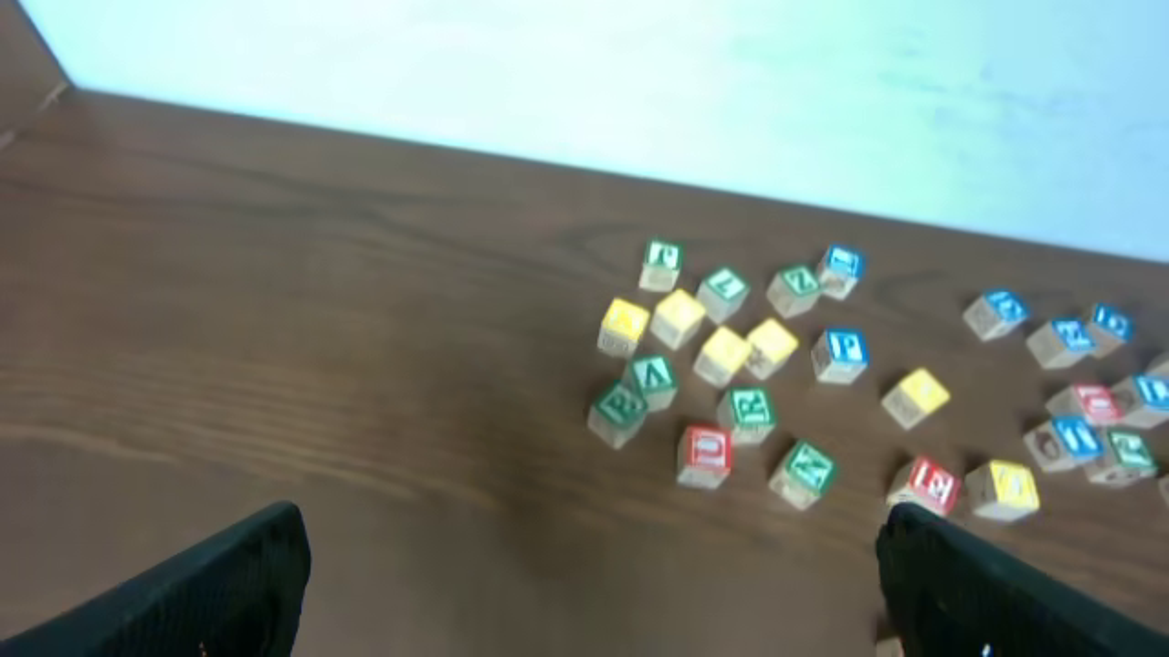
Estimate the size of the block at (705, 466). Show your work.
Physical span ≈ 4.2 cm
Edge pixels: (705, 427), (705, 488)
Span in pixels = 488 - 427 = 61 px
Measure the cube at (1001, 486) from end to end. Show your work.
Physical span ≈ 4.3 cm
Edge pixels: (994, 460), (1010, 520)
Span in pixels = √((1010 - 994)² + (520 - 460)²) = 62 px
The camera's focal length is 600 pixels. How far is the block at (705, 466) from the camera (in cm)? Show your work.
Depth = focal length · physical span / span in pixels = 600 · 4.2 / 61 = 41.3 cm
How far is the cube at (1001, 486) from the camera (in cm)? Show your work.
Depth = focal length · physical span / span in pixels = 600 · 4.3 / 62 = 41.6 cm
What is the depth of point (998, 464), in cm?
41.7
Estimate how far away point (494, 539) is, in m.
0.38
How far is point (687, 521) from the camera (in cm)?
40.1
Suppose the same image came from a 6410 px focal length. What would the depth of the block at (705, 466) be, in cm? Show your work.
Depth = focal length · physical span / span in pixels = 6410 · 4.2 / 61 = 441.3 cm
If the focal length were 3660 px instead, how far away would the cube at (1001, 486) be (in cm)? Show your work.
Depth = focal length · physical span / span in pixels = 3660 · 4.3 / 62 = 253.8 cm
